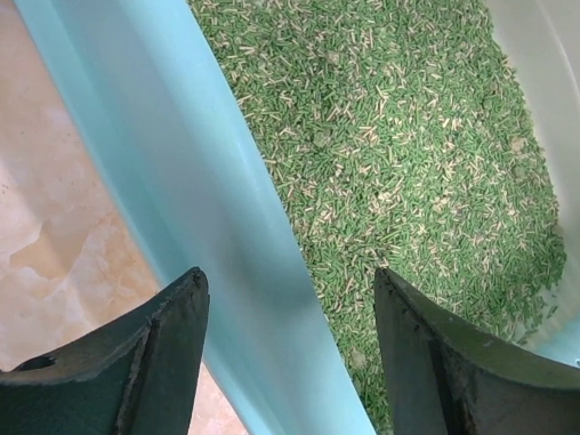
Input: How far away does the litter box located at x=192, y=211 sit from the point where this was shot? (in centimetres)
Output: about 15.5 cm
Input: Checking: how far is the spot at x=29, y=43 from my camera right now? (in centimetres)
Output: about 25.4 cm
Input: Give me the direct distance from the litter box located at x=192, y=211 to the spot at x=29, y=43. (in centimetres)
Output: about 18.2 cm
